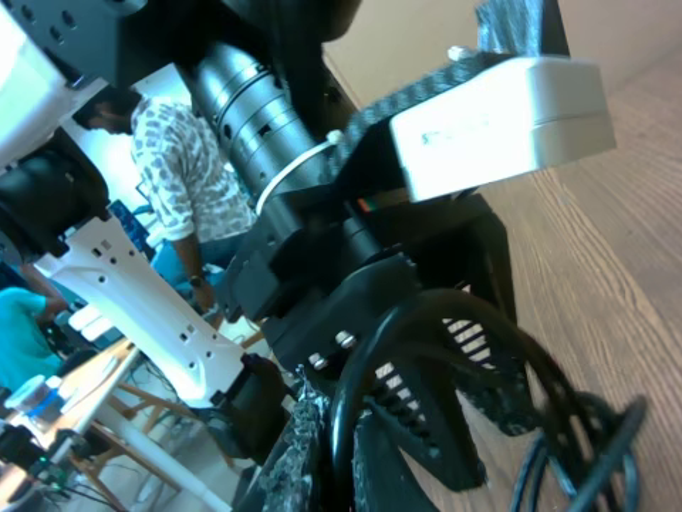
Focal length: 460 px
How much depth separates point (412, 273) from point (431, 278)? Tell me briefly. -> 4.3cm behind.
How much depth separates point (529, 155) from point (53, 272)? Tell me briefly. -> 28.0cm behind.
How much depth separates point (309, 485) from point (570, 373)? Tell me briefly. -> 34.9cm behind.
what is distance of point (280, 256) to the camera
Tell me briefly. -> Somewhere near 13.5cm.
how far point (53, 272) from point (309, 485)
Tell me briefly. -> Best guess: 39.1cm.
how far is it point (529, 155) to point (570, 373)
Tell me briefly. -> ~37.7cm
